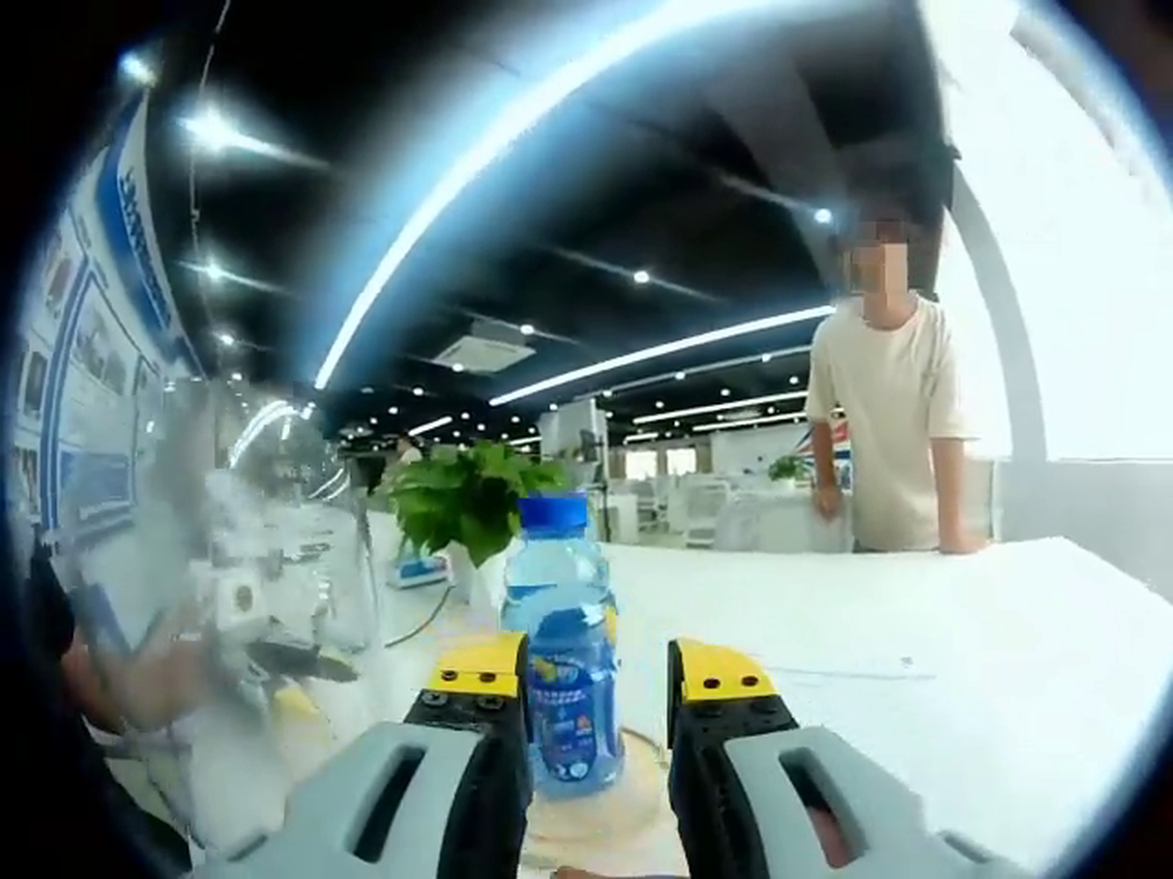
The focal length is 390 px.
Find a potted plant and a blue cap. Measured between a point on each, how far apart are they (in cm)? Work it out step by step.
Potted plant: at (453, 495), depth ≈ 60.1 cm
Blue cap: at (556, 513), depth ≈ 20.4 cm
Gap in the image plane ≈ 22.3 cm
Depth gap = 60.1 - 20.4 = 39.7 cm
Distance = √(gap in the image plane² + depth gap²) = √(22.3² + 39.7²) = 45.5 cm
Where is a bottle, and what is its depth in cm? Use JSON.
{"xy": [559, 603], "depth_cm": 19.2}
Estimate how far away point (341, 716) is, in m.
0.249
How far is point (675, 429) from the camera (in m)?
5.538
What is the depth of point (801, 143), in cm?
167.9
